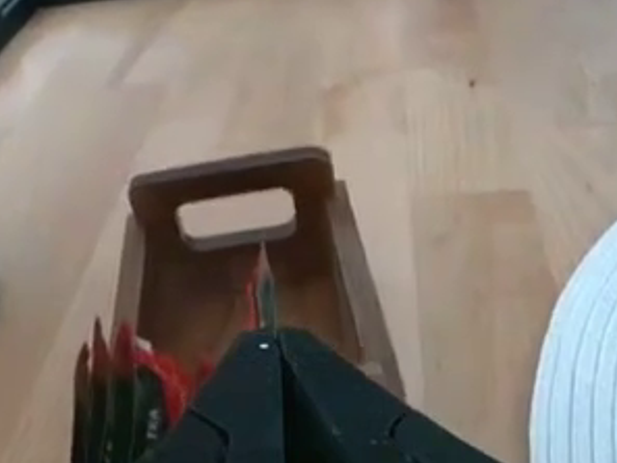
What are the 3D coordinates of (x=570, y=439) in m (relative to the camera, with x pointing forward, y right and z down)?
(0.207, 0.074, 0.060)

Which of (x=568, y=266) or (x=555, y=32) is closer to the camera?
(x=568, y=266)

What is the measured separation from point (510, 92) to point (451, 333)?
163 millimetres

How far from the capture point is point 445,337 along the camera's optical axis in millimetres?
241

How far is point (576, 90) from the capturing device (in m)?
0.351

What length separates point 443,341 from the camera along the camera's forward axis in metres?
0.240

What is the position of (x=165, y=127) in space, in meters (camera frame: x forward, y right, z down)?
(0.372, -0.081, -0.059)

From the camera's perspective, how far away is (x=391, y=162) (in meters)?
0.323

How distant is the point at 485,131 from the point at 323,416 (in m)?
0.279

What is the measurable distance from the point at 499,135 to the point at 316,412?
274mm

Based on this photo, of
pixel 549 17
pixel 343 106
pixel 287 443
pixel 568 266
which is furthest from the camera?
pixel 549 17

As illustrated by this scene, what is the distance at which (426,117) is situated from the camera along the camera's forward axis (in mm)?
349

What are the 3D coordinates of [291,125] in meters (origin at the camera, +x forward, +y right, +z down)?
(0.358, -0.010, -0.056)

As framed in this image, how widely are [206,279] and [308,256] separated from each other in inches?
1.47

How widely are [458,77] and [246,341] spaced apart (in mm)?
305

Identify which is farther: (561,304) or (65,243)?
(65,243)

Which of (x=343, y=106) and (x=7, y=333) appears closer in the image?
(x=7, y=333)

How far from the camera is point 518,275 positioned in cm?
26.0

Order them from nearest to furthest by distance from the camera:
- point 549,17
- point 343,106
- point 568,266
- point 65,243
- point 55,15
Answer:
point 568,266, point 65,243, point 343,106, point 549,17, point 55,15

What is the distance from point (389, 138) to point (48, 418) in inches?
8.04

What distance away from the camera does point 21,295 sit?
0.917 feet

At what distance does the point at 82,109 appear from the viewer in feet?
1.319

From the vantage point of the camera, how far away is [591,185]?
29.4cm
